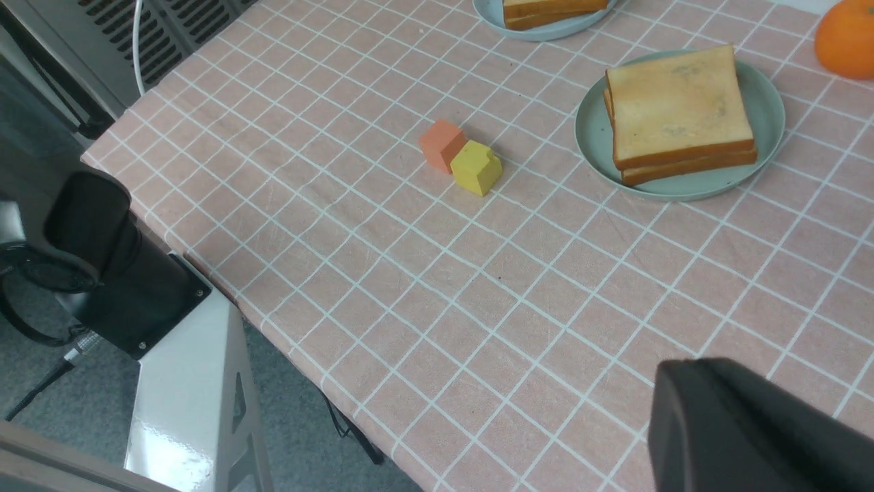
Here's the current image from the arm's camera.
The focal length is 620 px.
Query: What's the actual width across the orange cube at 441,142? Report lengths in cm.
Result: ~4.2 cm
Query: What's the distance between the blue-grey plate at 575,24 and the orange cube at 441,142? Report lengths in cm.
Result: ~22.1 cm
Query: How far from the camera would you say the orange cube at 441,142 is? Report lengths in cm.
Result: ~62.1 cm
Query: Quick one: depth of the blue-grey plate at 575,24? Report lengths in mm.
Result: ~696 mm
